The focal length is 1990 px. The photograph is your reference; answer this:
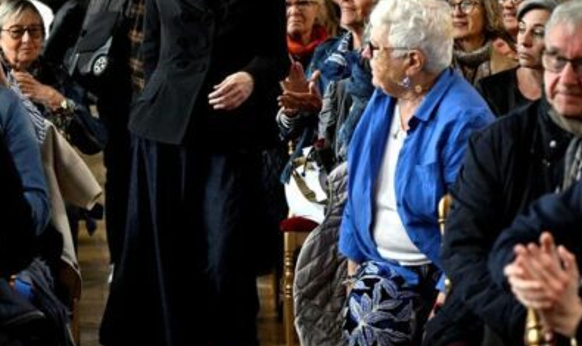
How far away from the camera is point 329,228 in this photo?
5.69 m

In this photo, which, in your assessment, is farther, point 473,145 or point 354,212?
point 354,212

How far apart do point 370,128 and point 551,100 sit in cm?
102

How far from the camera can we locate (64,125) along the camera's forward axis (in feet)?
20.9

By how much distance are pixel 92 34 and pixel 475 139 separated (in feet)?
7.62

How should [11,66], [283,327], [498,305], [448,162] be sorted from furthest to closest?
[283,327], [11,66], [448,162], [498,305]

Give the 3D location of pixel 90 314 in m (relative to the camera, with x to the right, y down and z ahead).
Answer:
(-0.76, 0.54, 7.56)

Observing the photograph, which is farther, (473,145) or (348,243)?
(348,243)

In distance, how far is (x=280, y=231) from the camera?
7.30 meters

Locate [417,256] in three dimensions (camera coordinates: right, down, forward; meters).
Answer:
(0.32, 0.21, 5.09)

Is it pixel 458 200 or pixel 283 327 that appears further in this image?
pixel 283 327

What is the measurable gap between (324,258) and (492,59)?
1497mm

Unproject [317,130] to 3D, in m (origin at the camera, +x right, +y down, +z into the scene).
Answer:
(0.09, -0.14, 6.67)

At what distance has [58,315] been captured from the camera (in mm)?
4786

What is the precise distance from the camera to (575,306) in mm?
3740

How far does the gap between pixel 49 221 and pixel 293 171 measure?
1.74 metres

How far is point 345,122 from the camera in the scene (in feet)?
20.4

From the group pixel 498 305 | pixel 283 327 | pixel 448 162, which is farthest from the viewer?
pixel 283 327

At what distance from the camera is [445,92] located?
5111 mm

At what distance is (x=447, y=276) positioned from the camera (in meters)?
4.32

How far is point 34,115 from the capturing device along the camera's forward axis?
5554 millimetres

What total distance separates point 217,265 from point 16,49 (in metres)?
1.15

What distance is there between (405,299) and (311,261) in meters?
0.63
